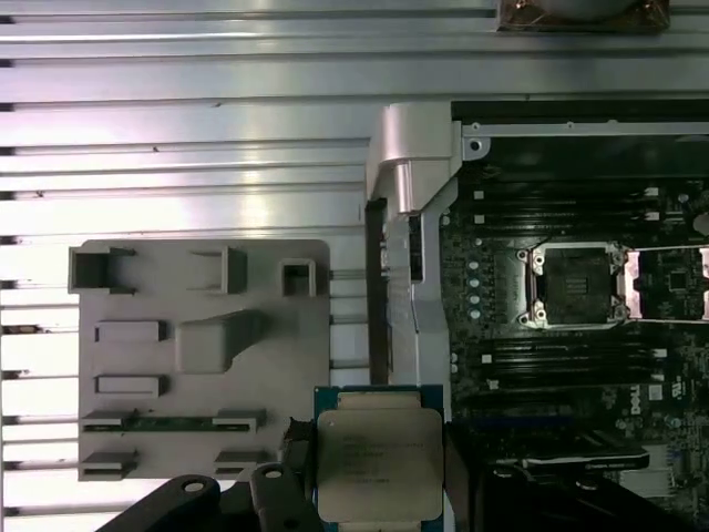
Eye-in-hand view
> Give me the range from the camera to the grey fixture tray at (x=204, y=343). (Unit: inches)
9.6 in
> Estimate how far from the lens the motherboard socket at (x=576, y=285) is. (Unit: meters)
0.376 m
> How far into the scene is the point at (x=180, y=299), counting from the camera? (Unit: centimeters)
38.1 cm
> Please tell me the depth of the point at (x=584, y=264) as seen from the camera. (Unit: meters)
0.376 m
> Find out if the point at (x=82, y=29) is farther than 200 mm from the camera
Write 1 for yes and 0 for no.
1
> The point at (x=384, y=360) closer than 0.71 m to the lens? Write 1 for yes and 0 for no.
1
